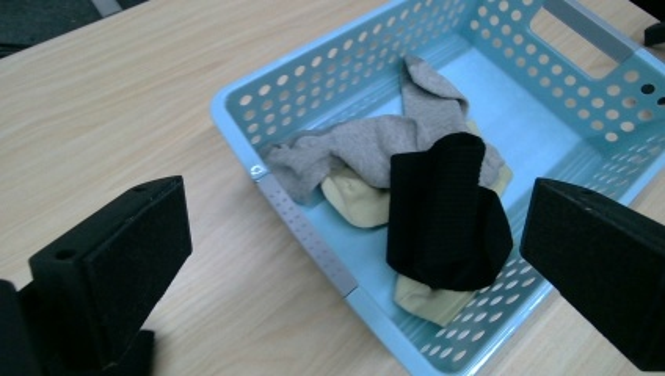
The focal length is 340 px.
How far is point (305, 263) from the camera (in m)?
0.258
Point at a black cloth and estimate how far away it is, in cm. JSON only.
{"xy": [449, 227], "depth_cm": 21.4}
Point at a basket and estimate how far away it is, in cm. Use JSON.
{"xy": [571, 124], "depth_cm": 32.2}
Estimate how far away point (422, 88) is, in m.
0.318
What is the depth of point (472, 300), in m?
0.236
